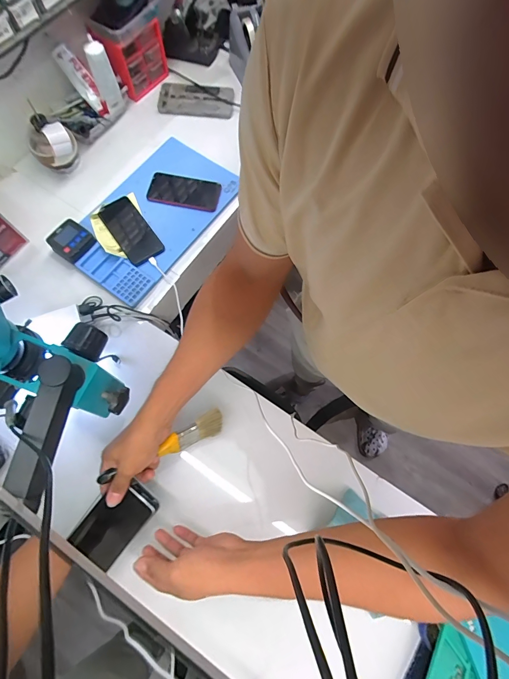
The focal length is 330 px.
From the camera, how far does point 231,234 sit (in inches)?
29.88

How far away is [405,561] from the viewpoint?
22.4 cm

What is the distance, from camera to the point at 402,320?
0.233 m

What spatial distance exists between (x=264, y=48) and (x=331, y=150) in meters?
0.074

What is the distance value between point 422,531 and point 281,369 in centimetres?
108.9

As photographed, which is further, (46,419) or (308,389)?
(308,389)

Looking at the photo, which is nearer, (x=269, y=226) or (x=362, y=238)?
(x=362, y=238)

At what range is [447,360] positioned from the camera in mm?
223

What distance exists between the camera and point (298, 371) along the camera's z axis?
3.228 feet

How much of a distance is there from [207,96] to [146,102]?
0.486ft

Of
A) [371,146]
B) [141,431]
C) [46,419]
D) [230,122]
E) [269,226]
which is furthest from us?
[230,122]

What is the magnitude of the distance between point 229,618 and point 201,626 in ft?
0.152

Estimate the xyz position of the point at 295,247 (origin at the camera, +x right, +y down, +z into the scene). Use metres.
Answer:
(0.039, -0.086, 0.309)

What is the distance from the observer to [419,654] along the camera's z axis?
1.609 ft

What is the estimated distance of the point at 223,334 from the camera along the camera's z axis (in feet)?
1.463

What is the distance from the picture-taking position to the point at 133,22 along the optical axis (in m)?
0.698

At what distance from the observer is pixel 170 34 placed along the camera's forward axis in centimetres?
79.2

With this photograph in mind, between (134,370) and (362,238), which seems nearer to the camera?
(362,238)

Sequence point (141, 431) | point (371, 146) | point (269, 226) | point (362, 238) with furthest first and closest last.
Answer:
point (141, 431)
point (269, 226)
point (362, 238)
point (371, 146)

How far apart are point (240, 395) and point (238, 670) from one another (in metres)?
0.407

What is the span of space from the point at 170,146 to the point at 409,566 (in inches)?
34.30

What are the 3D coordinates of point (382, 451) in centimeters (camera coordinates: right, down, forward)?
(48.8, 42.7, 126.9)

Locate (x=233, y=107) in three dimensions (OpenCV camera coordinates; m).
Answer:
(-0.052, -0.565, 0.808)
